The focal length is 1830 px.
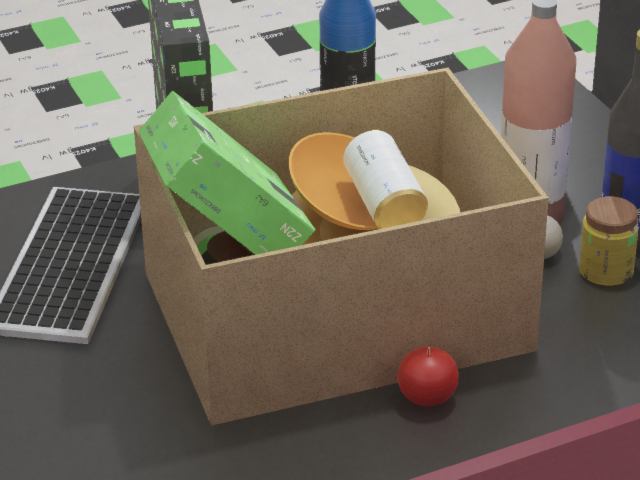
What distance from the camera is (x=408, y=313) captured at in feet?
6.782

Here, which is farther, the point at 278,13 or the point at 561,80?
the point at 278,13

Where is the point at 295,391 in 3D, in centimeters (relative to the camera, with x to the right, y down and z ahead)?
(-2.8, 17.2, 207.9)

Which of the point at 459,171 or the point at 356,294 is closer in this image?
the point at 356,294

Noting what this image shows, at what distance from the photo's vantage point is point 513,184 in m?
2.116

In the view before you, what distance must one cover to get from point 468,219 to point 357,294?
0.485 feet

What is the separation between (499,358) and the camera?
2.154 m

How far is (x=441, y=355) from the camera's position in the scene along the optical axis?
2065 mm

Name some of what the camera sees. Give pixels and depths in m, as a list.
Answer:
- can (384,180): 2.108 m
- box (223,179): 1.978 m

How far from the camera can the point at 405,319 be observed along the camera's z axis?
2.071 metres

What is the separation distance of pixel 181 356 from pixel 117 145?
63.41 inches

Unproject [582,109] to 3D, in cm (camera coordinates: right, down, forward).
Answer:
(37.2, -18.5, 260.0)

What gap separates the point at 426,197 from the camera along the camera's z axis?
7.227 ft

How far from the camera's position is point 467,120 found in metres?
2.222

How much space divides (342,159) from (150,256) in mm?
262

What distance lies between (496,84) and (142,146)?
2.318ft

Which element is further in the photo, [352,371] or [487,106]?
[487,106]

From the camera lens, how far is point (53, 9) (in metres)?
4.187
